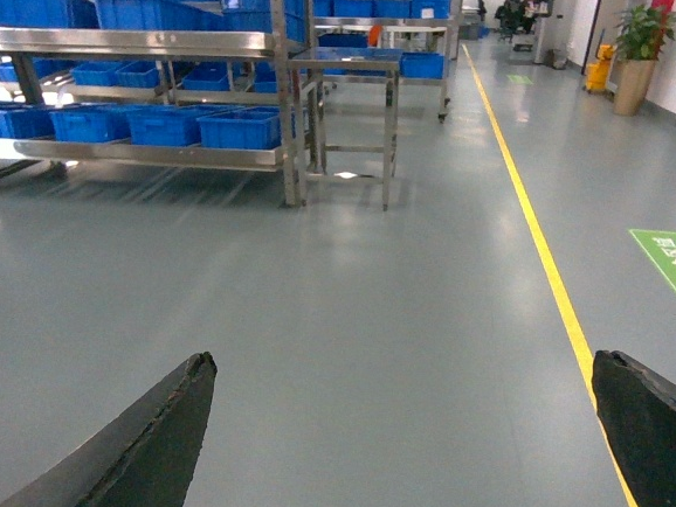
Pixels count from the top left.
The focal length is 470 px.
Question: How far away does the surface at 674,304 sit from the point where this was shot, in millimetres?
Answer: 1809mm

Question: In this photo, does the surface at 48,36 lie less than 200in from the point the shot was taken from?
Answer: Yes

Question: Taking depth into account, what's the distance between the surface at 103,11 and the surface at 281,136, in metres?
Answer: 0.985m

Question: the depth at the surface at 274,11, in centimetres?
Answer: 219.2cm

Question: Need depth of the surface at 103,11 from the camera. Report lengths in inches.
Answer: 89.4in

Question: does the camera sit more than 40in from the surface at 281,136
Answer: Yes

